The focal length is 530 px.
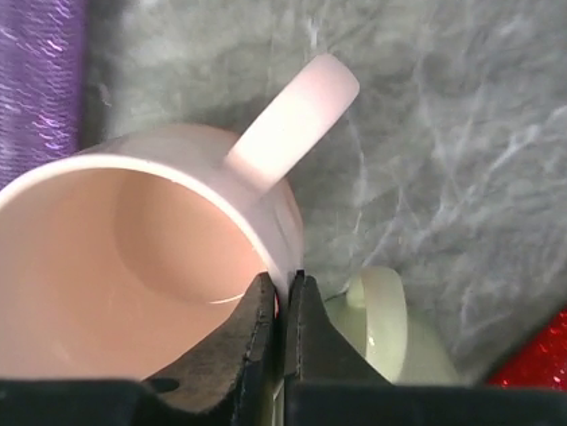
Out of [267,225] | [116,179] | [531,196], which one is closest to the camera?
[267,225]

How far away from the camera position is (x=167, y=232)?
0.210 meters

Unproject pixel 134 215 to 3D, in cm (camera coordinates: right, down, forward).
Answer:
(-5.7, 0.1, 20.4)

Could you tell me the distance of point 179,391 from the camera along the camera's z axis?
72 millimetres

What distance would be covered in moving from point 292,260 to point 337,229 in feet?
0.356

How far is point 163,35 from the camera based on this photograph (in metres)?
0.218

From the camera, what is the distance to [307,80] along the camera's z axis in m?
0.130

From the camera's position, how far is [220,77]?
0.224 meters

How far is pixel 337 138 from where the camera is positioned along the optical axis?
23.4 centimetres

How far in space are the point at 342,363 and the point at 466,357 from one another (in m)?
0.224

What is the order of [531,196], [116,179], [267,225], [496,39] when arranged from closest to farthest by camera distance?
1. [267,225]
2. [116,179]
3. [496,39]
4. [531,196]

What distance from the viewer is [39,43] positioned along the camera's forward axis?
18.6cm

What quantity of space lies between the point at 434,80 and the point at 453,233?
0.075 metres

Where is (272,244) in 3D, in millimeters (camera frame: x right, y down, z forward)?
(-3, 8, 133)

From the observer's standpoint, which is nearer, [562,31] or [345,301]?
[562,31]

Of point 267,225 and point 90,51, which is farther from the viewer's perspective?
point 90,51

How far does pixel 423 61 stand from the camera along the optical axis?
0.219 m

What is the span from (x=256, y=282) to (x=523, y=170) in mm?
160

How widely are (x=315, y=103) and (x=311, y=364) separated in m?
0.068

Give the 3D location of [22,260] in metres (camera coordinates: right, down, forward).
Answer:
(-0.075, 0.014, 0.155)

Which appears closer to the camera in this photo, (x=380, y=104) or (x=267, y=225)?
(x=267, y=225)

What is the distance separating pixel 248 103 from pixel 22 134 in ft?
0.291

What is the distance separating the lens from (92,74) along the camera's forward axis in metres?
0.225
